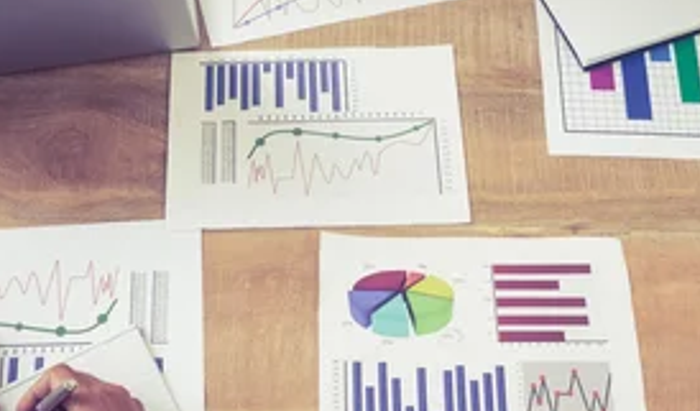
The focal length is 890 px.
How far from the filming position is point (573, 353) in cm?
93

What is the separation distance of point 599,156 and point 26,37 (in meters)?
0.64

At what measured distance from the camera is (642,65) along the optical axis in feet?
3.55

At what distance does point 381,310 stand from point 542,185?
0.24 meters

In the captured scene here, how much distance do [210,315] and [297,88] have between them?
0.96 feet

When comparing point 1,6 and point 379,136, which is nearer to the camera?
point 1,6

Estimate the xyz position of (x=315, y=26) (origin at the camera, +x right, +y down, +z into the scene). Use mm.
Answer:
(-42, -211, 1096)

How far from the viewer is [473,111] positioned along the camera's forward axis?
41.6 inches

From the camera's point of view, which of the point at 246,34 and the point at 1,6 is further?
the point at 246,34

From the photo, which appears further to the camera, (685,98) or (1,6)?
(685,98)

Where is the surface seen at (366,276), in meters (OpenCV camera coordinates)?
(0.02, 0.08, 0.96)

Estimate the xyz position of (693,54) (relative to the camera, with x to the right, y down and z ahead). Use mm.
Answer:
(401, -173, 1089)

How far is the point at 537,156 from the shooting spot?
3.39ft

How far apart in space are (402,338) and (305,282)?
0.12m

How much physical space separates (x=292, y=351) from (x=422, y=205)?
219mm

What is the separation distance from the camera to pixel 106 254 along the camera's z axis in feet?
3.17

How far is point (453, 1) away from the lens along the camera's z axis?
1.12 m

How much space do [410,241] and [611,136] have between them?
268 millimetres

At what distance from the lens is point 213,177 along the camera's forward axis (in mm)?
1006

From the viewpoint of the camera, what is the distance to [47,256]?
964mm

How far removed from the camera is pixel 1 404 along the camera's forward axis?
2.91 feet
